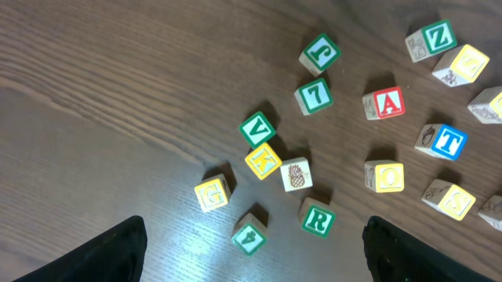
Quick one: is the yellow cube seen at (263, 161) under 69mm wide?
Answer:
Yes.
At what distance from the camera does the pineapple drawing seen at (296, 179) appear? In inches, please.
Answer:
Approx. 10.8in.
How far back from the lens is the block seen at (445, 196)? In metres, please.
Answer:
Approx. 0.270m.
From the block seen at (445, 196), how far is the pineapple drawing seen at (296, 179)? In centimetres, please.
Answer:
Approx. 15.9cm.
